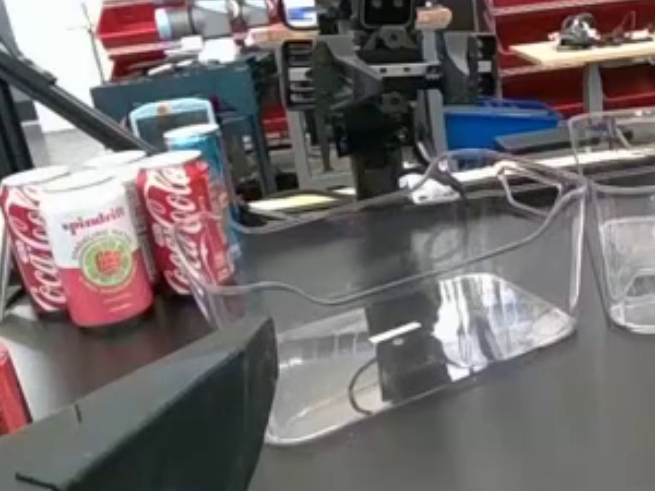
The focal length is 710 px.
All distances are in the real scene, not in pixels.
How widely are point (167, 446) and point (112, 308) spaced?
1.844 ft

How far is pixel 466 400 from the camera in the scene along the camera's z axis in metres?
0.427

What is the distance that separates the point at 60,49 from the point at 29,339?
3934mm

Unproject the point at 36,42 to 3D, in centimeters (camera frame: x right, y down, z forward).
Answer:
(-157.3, -112.4, 420.8)

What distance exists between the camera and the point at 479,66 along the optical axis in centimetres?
57.0

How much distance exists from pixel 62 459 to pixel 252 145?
8.413 feet

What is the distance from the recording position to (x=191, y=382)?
0.282 ft

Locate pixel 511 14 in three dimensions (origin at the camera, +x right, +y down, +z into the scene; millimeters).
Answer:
(843, -1061, 3131)

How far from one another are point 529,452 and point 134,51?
3014 mm

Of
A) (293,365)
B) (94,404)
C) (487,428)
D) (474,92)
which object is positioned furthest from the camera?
(474,92)

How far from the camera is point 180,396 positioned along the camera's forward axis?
8.3 centimetres

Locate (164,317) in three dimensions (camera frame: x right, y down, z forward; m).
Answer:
(-0.132, 0.060, 0.634)

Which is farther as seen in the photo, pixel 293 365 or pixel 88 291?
pixel 88 291

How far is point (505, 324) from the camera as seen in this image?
49.9 centimetres

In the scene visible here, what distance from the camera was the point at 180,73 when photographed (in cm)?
245.2

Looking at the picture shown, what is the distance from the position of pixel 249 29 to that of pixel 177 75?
1.110 ft

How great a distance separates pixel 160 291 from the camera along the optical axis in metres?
0.678

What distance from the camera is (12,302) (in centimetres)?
74.1

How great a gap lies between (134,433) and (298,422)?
14.84 inches

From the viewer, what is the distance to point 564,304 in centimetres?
51.7

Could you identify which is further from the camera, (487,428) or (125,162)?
(125,162)

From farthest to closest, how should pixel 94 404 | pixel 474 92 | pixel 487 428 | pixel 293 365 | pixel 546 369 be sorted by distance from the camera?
pixel 474 92, pixel 293 365, pixel 546 369, pixel 487 428, pixel 94 404

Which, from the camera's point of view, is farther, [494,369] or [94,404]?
[494,369]
